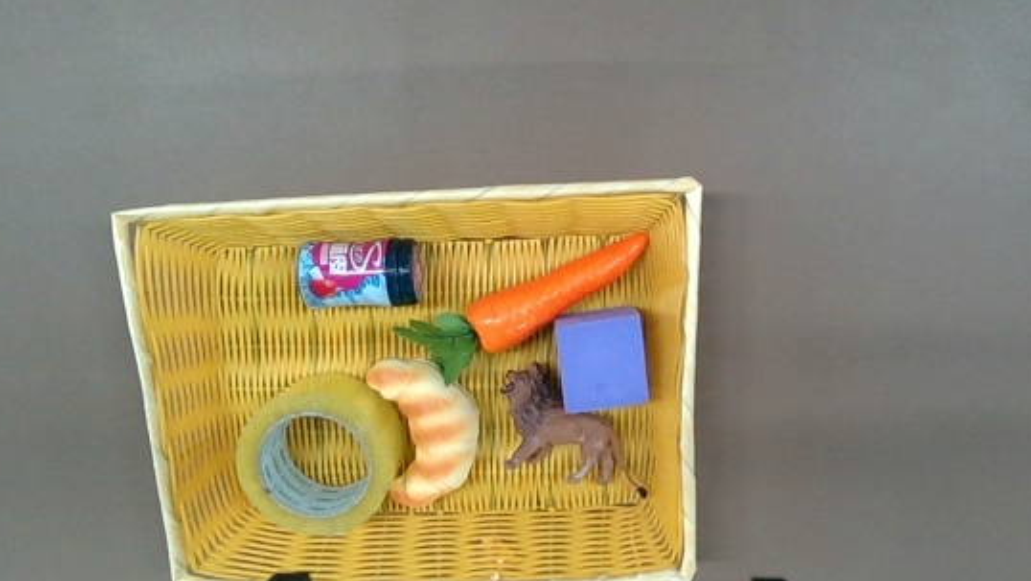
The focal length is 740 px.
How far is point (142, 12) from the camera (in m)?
0.520
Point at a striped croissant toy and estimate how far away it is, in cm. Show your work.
Position in the image: (443, 417)
Edge pixels: (415, 361), (442, 493)
Size in the image = √((442 − 415)² + (493 − 361)²) = 135 px
Real size ≈ 10.2 cm
Depth = focal length × real size / size in the image = 740 × 10.2 / 135 = 55.9 cm
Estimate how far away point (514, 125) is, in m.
0.539
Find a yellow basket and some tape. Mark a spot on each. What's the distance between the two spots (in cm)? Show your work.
Yellow basket: pixel (227, 336), depth ≈ 56.6 cm
Tape: pixel (299, 503), depth ≈ 55.4 cm
Difference in the image plane ≈ 13.9 cm
Depth difference = 56.6 − 55.4 = 1.2 cm
Total distance = √(difference in the image plane² + depth difference²) = √(13.9² + 1.2²) = 14.0 cm
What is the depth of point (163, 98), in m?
0.532
